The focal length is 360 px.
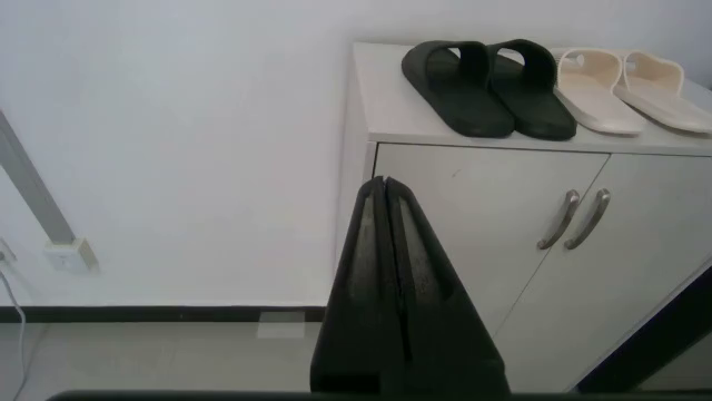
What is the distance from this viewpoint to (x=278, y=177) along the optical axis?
64.9cm

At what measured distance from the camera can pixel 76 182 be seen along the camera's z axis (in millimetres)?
625

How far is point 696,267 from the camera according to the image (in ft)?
1.570

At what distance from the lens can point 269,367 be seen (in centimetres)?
84.4

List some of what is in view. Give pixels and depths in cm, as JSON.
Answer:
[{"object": "black slippers", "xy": [488, 87], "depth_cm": 38.0}]

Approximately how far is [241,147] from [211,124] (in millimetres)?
59

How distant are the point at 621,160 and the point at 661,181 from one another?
0.216 ft

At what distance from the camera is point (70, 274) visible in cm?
76.7

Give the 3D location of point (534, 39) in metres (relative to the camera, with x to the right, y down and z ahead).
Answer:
(0.275, -0.251, 0.545)

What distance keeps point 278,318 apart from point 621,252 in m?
0.736

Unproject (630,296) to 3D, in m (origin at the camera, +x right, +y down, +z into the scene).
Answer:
(0.397, 0.133, 0.512)

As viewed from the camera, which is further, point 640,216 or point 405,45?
point 405,45

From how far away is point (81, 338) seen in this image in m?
0.841

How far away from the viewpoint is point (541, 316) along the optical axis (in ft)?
1.751

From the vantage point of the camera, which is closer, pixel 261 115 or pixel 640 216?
pixel 640 216

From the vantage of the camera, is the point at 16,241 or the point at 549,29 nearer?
the point at 549,29

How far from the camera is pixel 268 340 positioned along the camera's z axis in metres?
0.883

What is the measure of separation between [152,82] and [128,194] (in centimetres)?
22.8
